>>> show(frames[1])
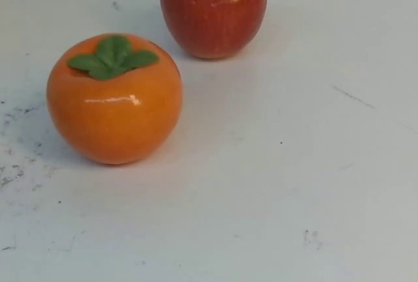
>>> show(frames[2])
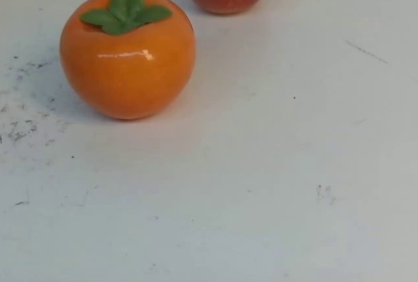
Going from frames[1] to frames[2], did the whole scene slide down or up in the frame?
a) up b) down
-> a
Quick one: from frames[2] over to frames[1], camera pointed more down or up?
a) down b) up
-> b
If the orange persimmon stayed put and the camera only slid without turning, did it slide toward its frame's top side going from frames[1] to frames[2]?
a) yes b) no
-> b
